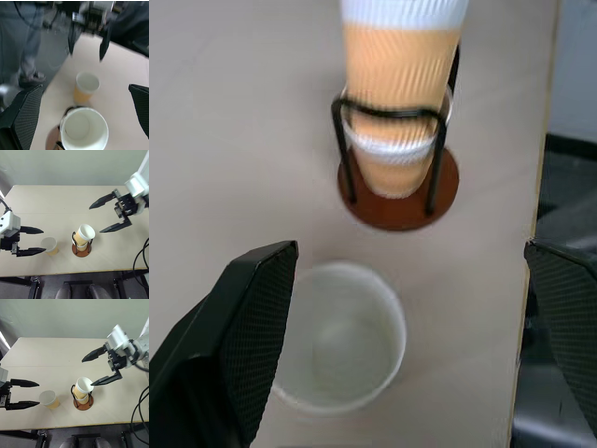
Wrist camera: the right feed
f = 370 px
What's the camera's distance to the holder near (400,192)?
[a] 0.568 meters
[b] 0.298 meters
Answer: b
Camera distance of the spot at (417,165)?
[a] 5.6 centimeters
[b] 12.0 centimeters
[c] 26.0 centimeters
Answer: c
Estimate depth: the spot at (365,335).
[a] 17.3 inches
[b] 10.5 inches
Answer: b
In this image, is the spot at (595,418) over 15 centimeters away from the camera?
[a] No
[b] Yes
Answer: a
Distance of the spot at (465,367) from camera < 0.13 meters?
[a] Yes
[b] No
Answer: b
